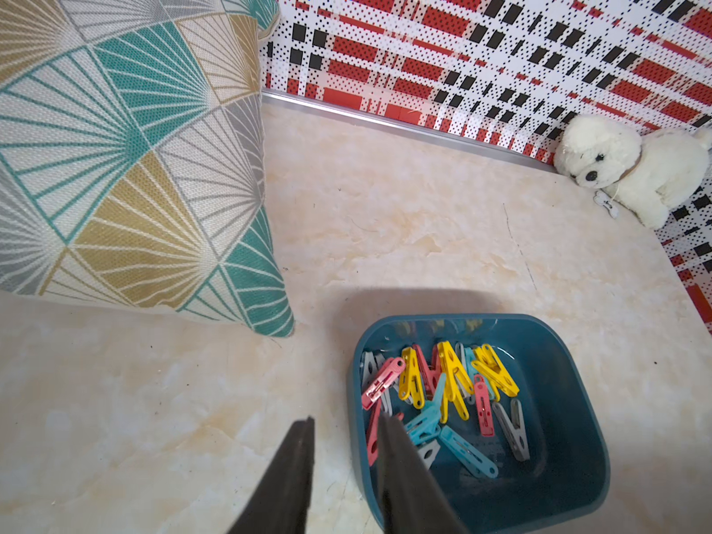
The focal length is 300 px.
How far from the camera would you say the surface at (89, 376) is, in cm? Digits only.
24.7
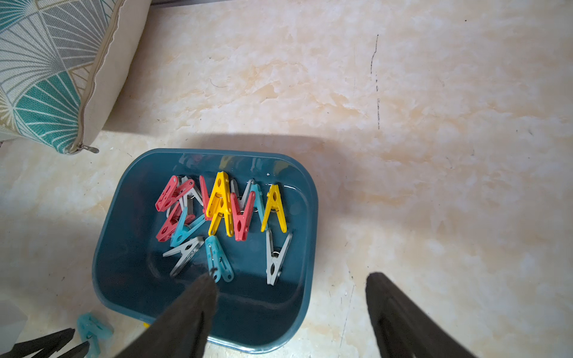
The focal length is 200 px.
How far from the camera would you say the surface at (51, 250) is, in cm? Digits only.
32.6
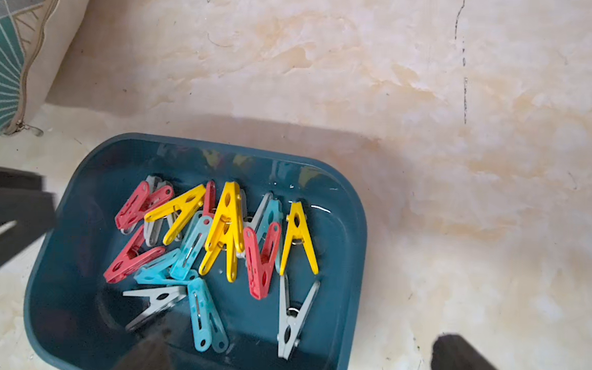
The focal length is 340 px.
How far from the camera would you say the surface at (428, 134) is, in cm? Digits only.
29.6
